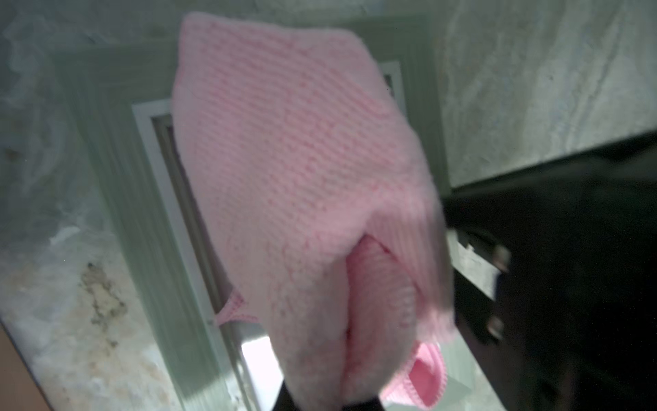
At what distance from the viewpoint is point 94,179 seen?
97mm

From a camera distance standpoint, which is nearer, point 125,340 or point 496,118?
point 125,340

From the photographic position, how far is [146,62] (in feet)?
0.311

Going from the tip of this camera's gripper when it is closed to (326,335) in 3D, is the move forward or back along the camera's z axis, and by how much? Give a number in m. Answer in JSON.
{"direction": "back", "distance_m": 0.029}

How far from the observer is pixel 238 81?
68 millimetres

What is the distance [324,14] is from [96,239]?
143 mm

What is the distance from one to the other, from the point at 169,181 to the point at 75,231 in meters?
0.044

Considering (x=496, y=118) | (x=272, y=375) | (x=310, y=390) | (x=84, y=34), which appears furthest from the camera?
(x=496, y=118)

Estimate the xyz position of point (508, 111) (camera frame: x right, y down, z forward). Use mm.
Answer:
(115, -56, 144)

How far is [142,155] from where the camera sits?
0.320ft

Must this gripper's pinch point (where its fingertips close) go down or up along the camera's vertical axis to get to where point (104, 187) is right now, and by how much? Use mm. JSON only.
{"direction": "up", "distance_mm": 58}

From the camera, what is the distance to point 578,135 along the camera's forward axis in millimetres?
160

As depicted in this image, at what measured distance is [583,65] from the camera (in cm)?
15.5

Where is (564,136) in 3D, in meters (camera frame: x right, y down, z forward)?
(0.164, -0.045, 0.157)

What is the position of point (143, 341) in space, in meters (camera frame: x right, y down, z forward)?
(-0.087, 0.060, 0.109)

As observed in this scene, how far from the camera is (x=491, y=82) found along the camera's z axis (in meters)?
0.139

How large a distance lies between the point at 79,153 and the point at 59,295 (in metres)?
0.058

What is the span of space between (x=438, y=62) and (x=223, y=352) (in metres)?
0.183

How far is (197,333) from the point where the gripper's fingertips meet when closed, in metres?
0.063

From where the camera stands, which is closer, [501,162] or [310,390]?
[310,390]

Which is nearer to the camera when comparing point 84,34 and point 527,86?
point 84,34

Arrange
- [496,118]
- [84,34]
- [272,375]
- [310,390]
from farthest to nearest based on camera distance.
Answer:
1. [496,118]
2. [272,375]
3. [84,34]
4. [310,390]

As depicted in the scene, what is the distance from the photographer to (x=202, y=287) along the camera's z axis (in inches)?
4.25

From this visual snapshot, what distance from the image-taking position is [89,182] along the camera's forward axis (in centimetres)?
9.7

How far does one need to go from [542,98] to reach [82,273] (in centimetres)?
26.9

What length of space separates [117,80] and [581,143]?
0.275 meters

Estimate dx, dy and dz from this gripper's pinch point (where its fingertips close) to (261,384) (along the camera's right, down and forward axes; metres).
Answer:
(-0.033, 0.035, 0.023)
